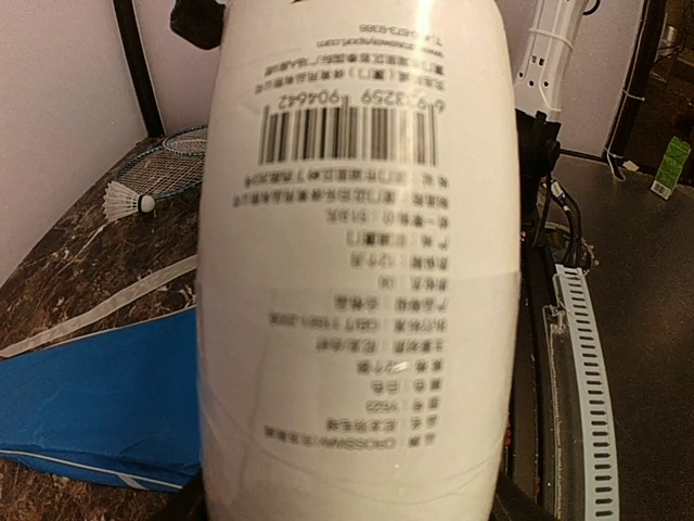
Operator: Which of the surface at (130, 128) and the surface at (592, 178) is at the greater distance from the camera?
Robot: The surface at (130, 128)
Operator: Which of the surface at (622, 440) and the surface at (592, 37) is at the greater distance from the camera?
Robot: The surface at (592, 37)
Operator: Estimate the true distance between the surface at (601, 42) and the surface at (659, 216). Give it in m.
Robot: About 0.322 m
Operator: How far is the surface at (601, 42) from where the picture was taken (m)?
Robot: About 0.464 m
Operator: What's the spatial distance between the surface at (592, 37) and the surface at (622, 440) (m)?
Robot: About 0.628 m
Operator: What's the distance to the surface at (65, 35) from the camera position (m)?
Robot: About 0.482 m
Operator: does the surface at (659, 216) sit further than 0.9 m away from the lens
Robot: No
